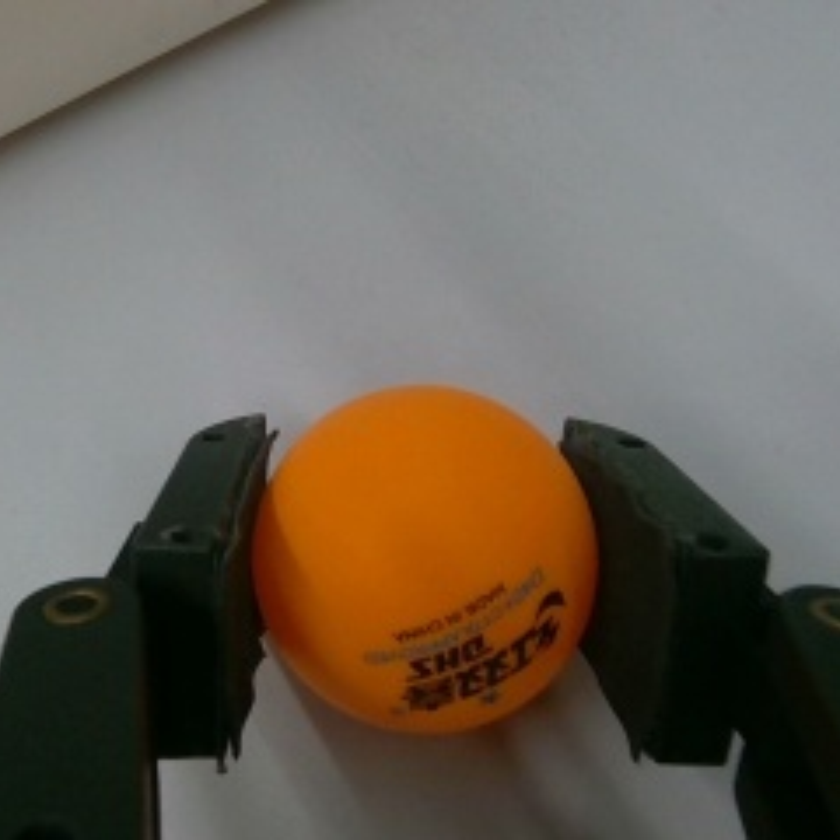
Grasp planning: width of the orange ball? Use a full sentence.
Answer: Width-wise, the orange ball comes in at 3.2 cm.
The orange ball — depth? Use a full sentence.
Answer: The camera's distance to the orange ball comes out to 6.1 cm.
